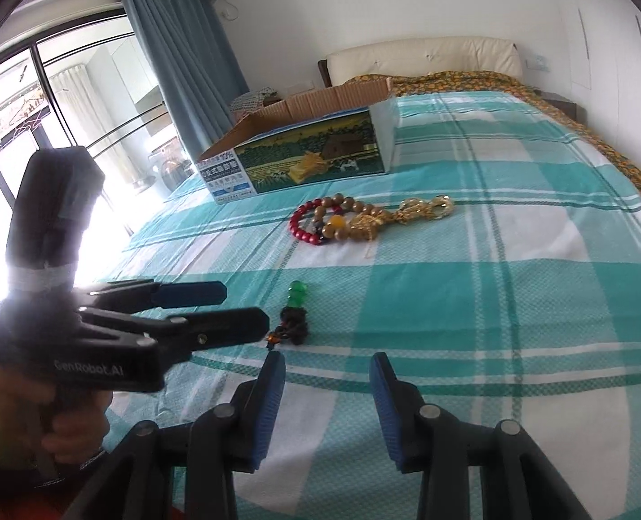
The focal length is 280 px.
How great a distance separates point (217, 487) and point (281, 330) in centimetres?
13.7

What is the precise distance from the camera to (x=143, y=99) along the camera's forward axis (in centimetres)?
209.9

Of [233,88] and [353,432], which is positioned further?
[233,88]

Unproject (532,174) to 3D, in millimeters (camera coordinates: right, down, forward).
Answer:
(231, -101, 227)

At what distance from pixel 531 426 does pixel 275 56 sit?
9.635ft

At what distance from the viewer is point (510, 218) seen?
0.192 metres

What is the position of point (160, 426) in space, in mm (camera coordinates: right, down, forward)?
(-118, 118, 149)

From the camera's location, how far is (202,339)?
0.364ft

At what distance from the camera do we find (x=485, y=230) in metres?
0.192

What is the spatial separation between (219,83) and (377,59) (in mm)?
1412

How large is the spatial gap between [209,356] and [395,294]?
144 millimetres

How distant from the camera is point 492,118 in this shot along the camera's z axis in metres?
0.376

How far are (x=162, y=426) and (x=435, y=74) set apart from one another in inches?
95.87

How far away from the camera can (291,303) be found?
0.196 meters

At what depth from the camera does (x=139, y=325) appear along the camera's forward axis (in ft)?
0.326

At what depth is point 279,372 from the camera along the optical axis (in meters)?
0.104

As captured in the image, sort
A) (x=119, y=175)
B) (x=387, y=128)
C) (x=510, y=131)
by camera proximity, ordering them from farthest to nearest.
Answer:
(x=119, y=175)
(x=510, y=131)
(x=387, y=128)

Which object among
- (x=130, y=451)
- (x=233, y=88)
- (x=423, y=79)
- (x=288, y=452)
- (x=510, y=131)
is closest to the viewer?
(x=130, y=451)

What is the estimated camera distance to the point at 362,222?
234mm

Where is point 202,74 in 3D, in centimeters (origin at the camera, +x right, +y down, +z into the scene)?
(-87.2, -140.2, 157.6)

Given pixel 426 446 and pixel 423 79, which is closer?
pixel 426 446

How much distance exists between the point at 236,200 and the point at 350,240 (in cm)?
24.4

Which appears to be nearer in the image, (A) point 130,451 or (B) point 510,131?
(A) point 130,451
